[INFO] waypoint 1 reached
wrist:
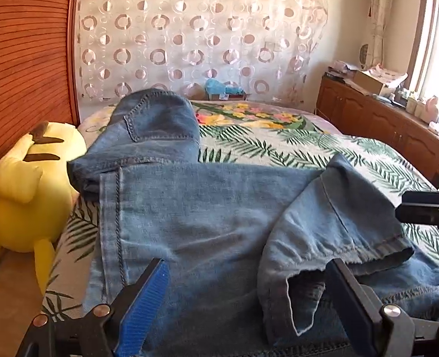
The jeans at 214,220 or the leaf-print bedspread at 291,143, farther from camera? the leaf-print bedspread
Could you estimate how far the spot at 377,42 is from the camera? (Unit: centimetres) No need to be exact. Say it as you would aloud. one hundred fifty-five centimetres
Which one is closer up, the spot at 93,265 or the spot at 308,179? the spot at 93,265
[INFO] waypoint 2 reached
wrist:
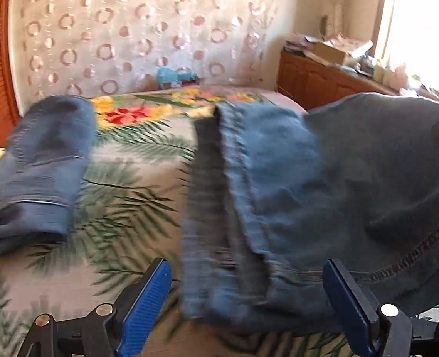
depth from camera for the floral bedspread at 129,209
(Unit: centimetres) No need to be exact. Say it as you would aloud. twenty-three centimetres
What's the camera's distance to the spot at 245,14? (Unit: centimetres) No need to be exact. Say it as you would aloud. one hundred sixty-seven centimetres
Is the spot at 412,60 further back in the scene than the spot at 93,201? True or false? true
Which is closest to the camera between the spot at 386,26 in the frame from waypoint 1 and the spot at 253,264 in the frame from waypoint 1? the spot at 253,264 in the frame from waypoint 1
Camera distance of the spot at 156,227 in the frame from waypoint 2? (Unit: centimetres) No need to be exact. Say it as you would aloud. twenty-one centimetres
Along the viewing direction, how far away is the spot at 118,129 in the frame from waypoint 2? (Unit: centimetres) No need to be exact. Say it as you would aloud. thirty-five centimetres
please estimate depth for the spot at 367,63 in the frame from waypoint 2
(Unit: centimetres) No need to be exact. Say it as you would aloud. one hundred forty-four centimetres
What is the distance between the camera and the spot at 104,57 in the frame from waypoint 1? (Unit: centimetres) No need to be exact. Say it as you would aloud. one hundred sixty-seven centimetres
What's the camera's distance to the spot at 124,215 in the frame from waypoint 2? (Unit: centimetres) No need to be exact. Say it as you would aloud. twenty-two centimetres
